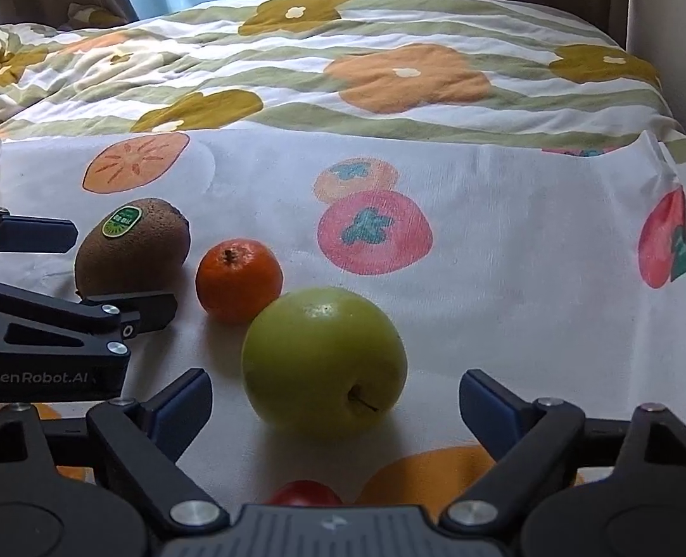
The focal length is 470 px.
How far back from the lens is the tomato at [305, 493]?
That's 13.3 cm.
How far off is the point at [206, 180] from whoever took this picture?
That's 28.1 cm.
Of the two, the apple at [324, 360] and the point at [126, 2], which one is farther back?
The point at [126, 2] is further.
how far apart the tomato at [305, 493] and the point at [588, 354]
~12.5 cm
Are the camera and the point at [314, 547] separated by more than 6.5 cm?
no
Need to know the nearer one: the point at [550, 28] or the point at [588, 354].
The point at [588, 354], by the look of it.
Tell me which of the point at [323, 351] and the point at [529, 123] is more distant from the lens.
The point at [529, 123], it's more distant.
